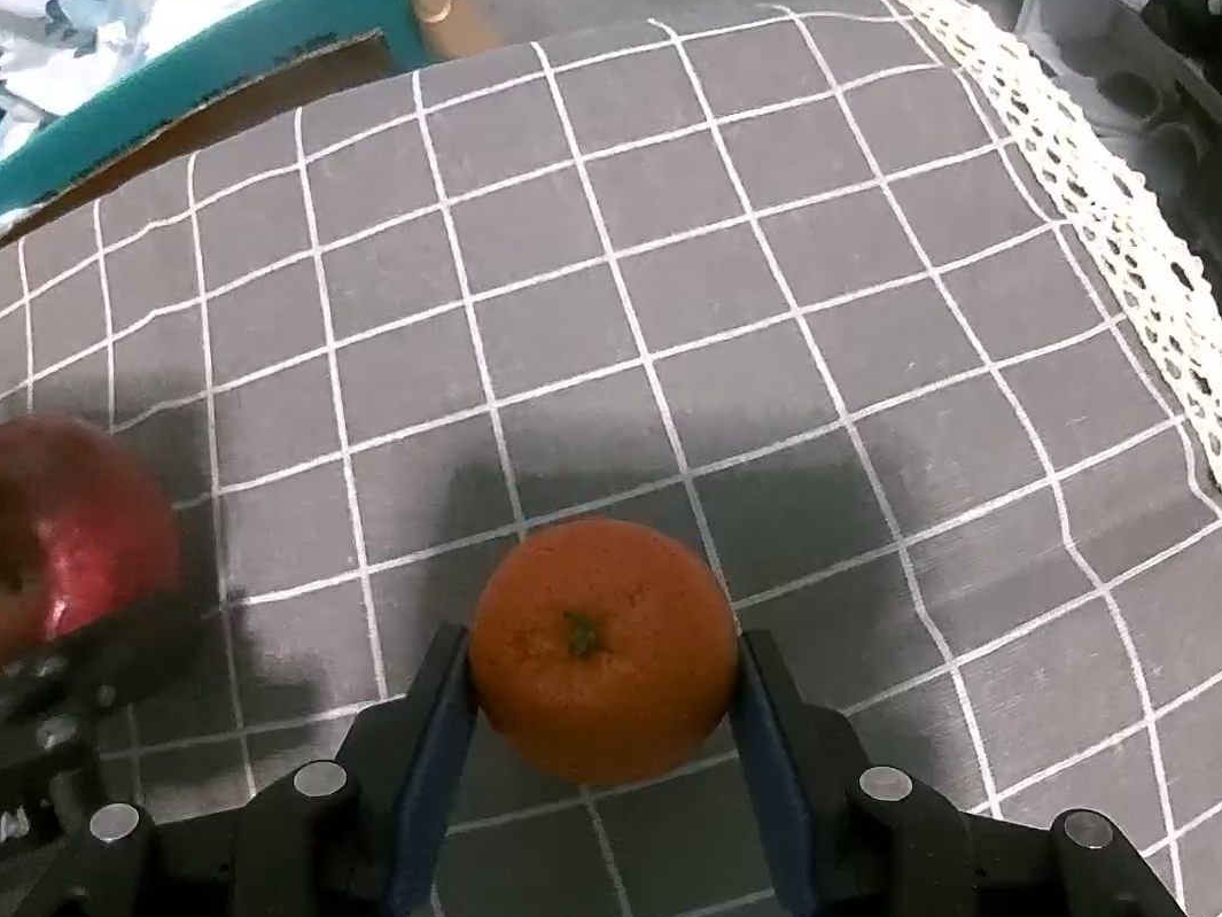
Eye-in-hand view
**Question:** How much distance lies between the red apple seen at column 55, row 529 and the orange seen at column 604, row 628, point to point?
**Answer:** 11.4cm

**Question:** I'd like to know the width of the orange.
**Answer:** 4.0cm

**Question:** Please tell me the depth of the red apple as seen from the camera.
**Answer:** 11.3cm

